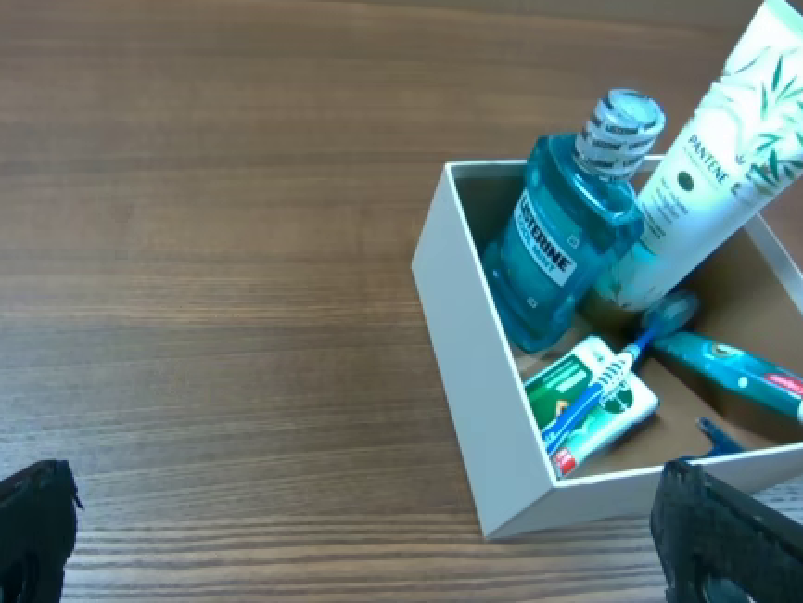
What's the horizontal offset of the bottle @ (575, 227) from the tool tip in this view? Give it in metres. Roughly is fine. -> right: 0.11 metres
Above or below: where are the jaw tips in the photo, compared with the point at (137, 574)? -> above
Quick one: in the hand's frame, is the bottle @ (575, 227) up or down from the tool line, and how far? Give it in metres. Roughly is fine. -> down: 0.04 metres
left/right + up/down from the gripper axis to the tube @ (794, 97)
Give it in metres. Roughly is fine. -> right: 0.19 metres, up: 0.03 metres
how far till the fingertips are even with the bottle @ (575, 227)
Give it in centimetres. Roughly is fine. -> ~21 centimetres
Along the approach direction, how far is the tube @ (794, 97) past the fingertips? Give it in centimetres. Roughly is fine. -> ~21 centimetres
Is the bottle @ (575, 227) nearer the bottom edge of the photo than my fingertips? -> no
